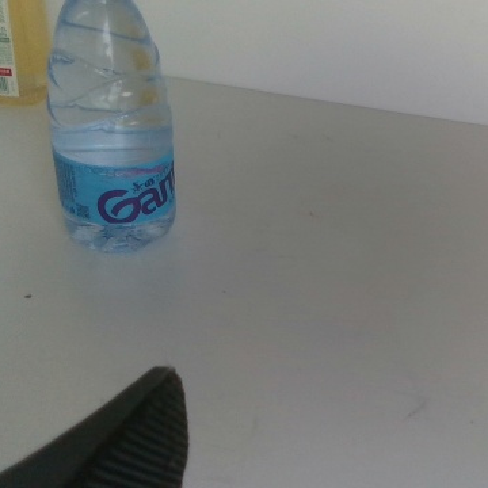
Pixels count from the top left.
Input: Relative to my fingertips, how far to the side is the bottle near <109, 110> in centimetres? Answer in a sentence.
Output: I need to move sideways to line up with the bottle near <109, 110>, and the move is 12.8cm left.
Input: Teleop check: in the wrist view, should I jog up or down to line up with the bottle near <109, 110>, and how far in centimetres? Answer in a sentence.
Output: In the wrist camera image, the vertical offset of the bottle near <109, 110> from the gripper's pointing line is 2.8cm up.
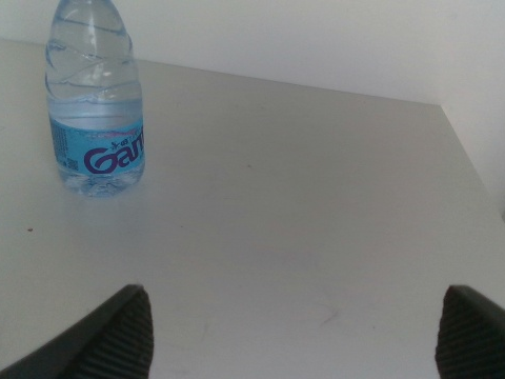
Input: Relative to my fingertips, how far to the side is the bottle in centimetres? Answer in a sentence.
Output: I need to move sideways to line up with the bottle, and the move is 12.7cm left.
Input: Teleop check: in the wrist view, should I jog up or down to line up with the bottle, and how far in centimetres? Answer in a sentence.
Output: In the wrist camera image, the vertical offset of the bottle from the gripper's pointing line is 2.3cm up.
